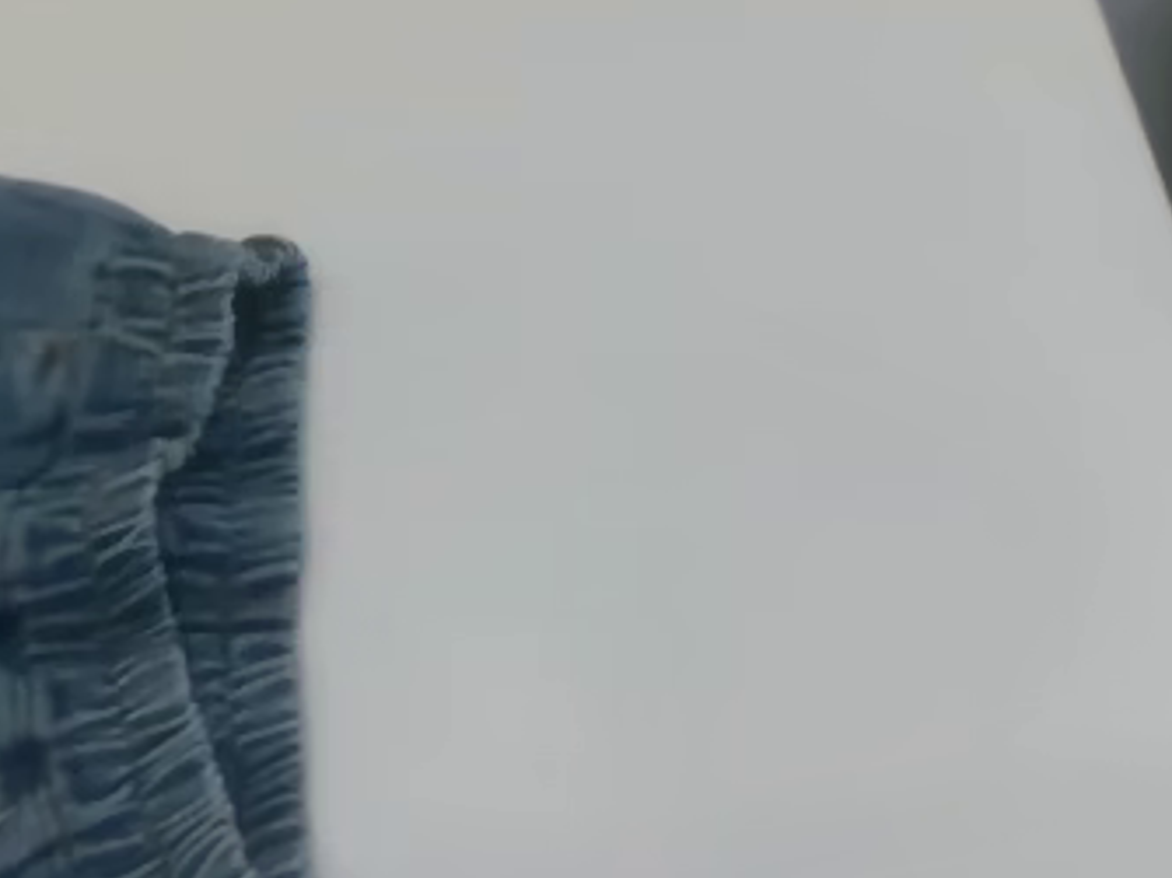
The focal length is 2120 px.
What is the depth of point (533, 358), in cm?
57.0
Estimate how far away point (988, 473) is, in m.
0.531
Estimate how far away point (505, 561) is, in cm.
53.2
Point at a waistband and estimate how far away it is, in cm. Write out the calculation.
Location: (190, 638)
Opposite edges: (8, 598), (295, 598)
Size in pixels = 295 - 8 = 287 px
Physical size ~ 7.2 cm
Depth = focal length * physical size / size in pixels = 2120 * 7.2 / 287 = 53.2 cm
